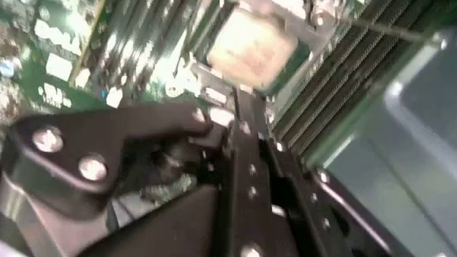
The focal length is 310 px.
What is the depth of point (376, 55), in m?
0.189
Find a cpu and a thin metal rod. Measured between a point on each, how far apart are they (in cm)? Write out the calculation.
Cpu: at (253, 51), depth ≈ 17.9 cm
Thin metal rod: at (380, 27), depth ≈ 18.0 cm
Difference in the image plane ≈ 7.6 cm
Depth difference = 18.0 − 17.9 = 0.1 cm
Distance = √(difference in the image plane² + depth difference²) = √(7.6² + 0.1²) = 7.6 cm
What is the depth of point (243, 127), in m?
0.122
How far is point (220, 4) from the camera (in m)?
0.171
